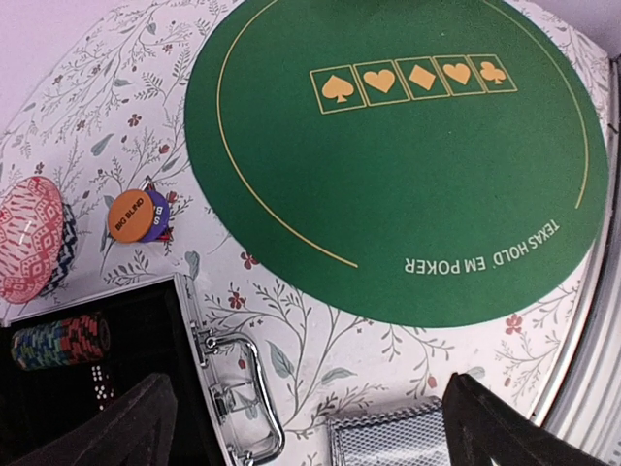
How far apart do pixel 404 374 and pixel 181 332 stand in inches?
6.57

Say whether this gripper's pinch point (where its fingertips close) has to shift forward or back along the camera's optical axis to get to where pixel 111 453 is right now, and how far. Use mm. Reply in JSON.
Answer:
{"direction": "back", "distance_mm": 38}

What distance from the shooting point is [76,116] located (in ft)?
1.036

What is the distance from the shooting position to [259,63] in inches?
12.33

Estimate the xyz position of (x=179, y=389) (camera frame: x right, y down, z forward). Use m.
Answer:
(-0.097, 0.121, 0.217)

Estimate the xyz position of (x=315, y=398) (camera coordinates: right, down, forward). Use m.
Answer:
(0.006, 0.128, 0.228)

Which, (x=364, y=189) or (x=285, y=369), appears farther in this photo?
(x=364, y=189)

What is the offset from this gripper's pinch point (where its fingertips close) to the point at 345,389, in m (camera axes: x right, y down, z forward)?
(0.028, 0.070, 0.135)

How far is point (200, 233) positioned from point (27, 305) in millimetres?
218

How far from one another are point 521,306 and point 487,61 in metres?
0.266

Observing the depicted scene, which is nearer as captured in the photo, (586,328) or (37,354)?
(37,354)

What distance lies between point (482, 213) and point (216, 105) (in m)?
0.266

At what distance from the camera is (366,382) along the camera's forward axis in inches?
9.04

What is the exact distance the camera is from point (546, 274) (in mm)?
241

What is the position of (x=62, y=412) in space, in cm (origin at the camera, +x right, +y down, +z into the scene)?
(-22.0, 16.5, 20.9)

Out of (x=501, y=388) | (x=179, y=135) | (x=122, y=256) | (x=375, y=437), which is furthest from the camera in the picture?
(x=179, y=135)

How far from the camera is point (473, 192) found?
0.264 m

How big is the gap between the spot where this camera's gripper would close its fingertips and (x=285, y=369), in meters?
0.153

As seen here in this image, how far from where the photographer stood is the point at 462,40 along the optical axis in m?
0.315

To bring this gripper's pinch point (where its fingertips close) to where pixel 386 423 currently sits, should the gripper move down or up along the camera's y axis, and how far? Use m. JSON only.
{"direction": "down", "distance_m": 0.081}

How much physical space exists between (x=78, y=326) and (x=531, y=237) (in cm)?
38.8

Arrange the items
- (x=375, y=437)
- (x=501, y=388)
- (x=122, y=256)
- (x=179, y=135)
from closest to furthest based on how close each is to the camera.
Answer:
(x=375, y=437) → (x=501, y=388) → (x=122, y=256) → (x=179, y=135)

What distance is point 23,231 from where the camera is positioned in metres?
0.253

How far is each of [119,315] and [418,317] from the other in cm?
23.7

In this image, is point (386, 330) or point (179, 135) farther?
point (179, 135)

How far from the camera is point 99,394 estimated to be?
213 mm

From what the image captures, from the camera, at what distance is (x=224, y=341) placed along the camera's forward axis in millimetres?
226
